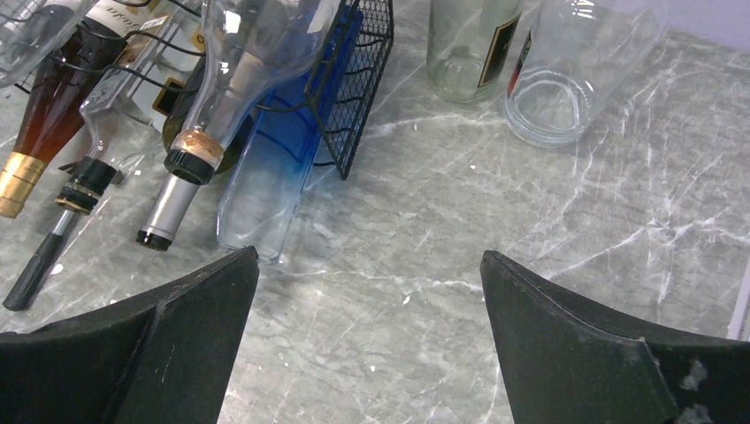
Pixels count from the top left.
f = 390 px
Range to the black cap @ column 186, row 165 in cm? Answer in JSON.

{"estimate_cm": 23.2}

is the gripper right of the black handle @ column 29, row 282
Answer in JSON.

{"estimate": true}

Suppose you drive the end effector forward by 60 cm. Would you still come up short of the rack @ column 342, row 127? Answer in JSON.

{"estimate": false}

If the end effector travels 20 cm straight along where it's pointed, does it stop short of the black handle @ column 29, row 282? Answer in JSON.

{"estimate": false}

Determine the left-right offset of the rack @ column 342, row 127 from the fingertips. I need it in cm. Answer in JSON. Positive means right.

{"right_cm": -3.7}

